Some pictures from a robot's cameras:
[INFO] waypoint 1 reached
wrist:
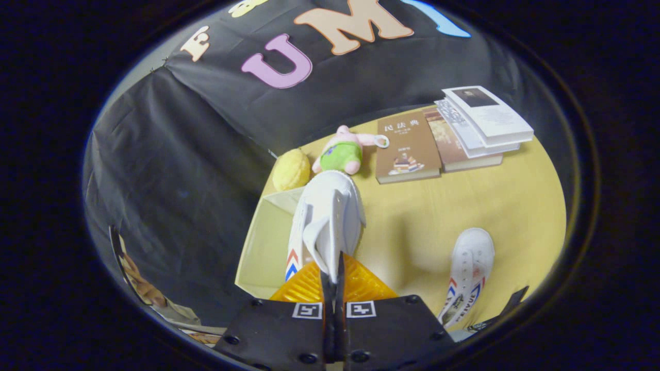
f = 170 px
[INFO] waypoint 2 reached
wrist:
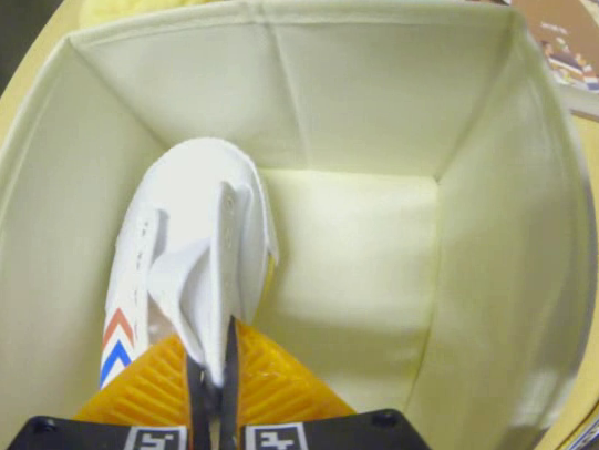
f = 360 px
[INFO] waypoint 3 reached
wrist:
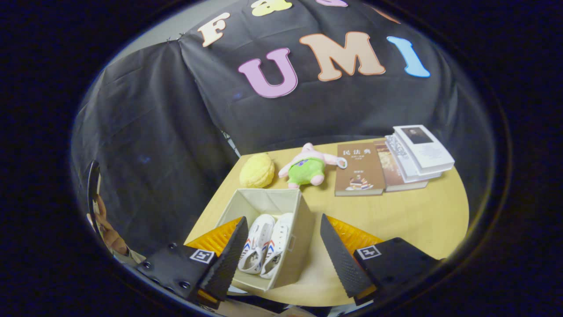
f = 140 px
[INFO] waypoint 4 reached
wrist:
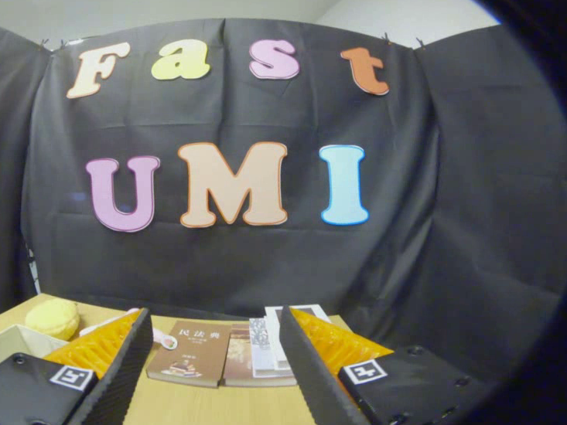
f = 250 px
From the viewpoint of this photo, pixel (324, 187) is 35.2 in away.
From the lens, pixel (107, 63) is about 28.9 in away.
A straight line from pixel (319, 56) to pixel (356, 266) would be 38.2 in long.
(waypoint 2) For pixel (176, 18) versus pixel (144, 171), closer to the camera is pixel (176, 18).
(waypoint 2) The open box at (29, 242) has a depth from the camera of 4.6 in.
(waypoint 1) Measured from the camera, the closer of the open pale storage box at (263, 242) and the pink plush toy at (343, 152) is the open pale storage box.
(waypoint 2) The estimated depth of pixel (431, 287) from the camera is 8.8 in.
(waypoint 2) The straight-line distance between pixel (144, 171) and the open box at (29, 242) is 3.7 in.
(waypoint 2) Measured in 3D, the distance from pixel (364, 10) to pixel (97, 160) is 5.7 in.
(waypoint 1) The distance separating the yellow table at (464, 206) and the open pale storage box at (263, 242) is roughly 18.7 in.
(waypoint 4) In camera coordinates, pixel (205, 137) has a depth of 32.8 in.
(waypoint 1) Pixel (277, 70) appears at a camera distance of 21.1 in.
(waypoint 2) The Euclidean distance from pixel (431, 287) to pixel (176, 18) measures 8.6 in.
